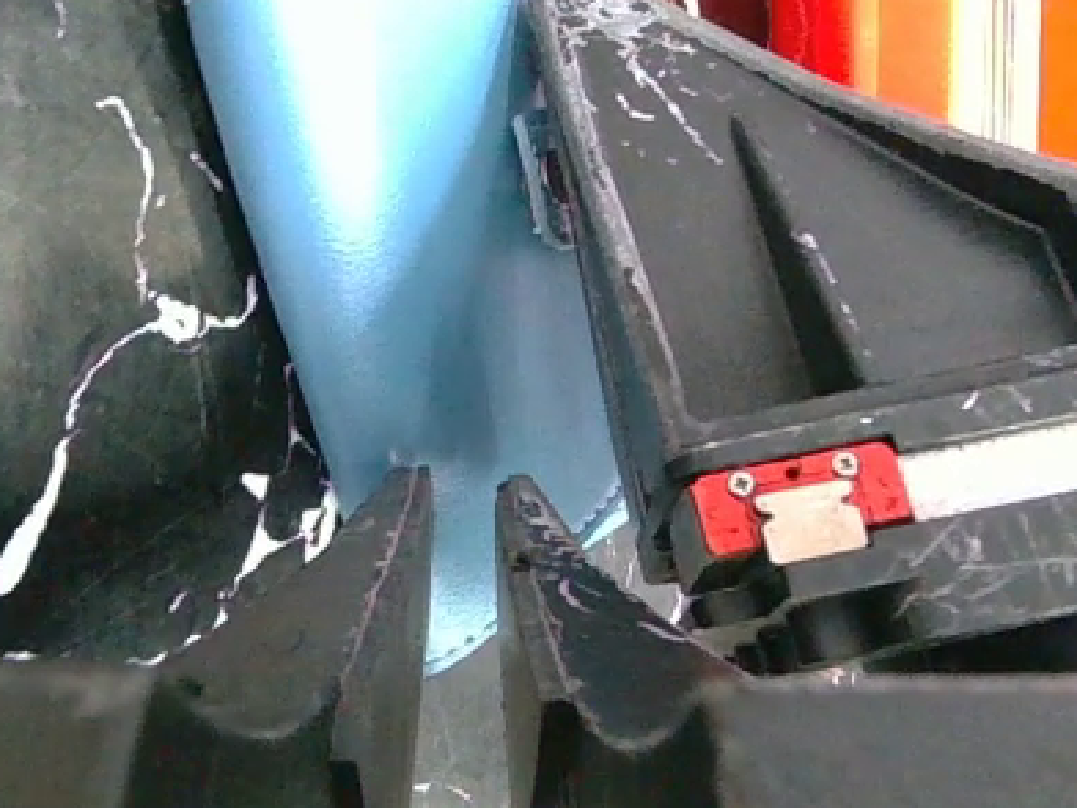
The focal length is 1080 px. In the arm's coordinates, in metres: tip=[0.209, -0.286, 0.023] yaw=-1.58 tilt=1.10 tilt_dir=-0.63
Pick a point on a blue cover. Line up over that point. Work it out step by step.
Blue cover: at (369, 75)
Spot straight below the gripper: (454, 498)
Error right in the picture ~ -0.015 m
Error up in the picture ~ 0.056 m
Picture right, in the arm's axes = (cos(yaw), sin(yaw)) = (cos(-1.58), sin(-1.58)) = (-0.009, -1.000)
Picture up, in the arm's axes = (-sin(yaw), cos(yaw)) = (1.000, -0.009)
Move = error right * picture right + error up * picture up = -0.015 * (-0.009, -1.000) + 0.056 * (1.000, -0.009) = (0.056, 0.014) m
Target = tip + move = (0.209, -0.286) + (0.056, 0.014) = (0.265, -0.272) m
Distance to move = sqrt(0.056**2 + 0.014**2) = 0.058 m
Lined up before moving (within 0.02 m)? 0.058 >= 0.02, so no
